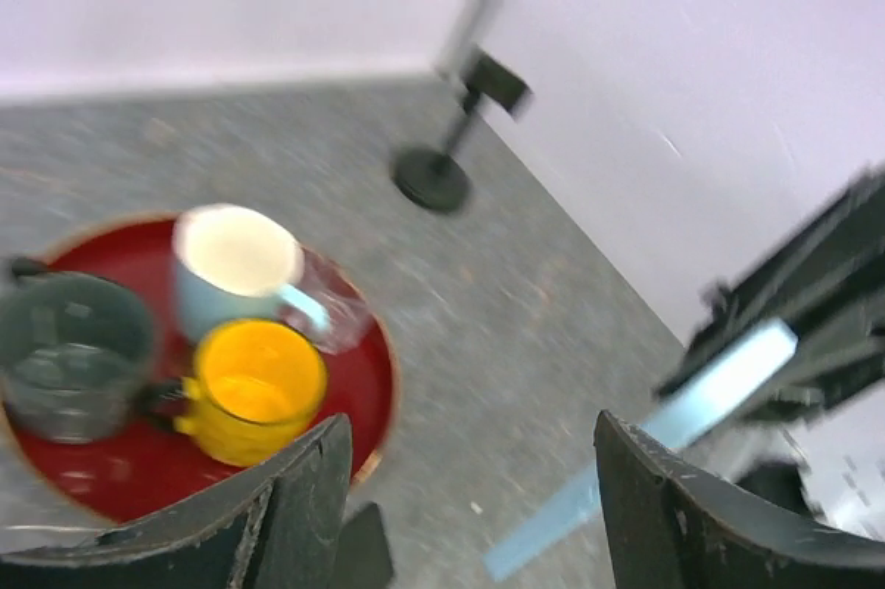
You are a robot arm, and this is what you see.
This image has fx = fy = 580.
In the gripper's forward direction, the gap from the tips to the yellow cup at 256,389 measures 0.198 m.
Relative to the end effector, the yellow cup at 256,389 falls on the left.
